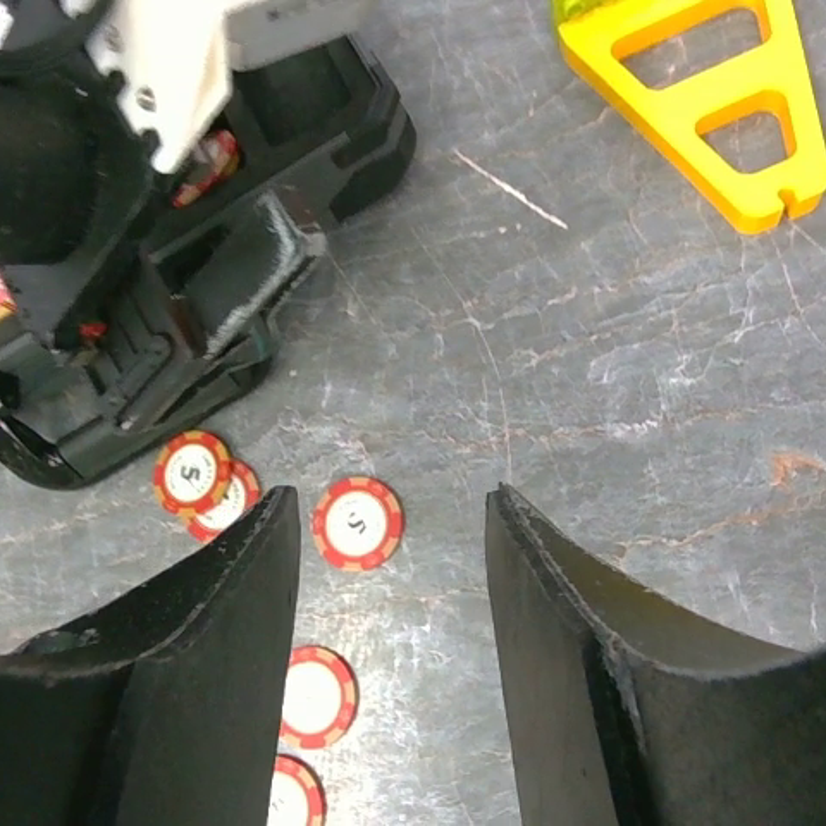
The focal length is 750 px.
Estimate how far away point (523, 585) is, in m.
0.098
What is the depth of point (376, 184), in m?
0.329
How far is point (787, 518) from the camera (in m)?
0.272
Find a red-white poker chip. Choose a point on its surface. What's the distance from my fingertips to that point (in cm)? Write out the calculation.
Where the fingertips would meet: at (391, 499), depth ≈ 15.0 cm
Red-white poker chip: at (358, 508), depth ≈ 31.6 cm
Ahead = object depth - fingertip depth = 31.6 - 15.0 = 16.6 cm
Right of the fingertips ≈ -1.5 cm
Down from the fingertips ≈ 2.3 cm
Straight-line distance = sqrt(ahead^2 + right^2 + down^2) = sqrt(16.6^2 + (-1.5)^2 + 2.3^2) = 16.8 cm
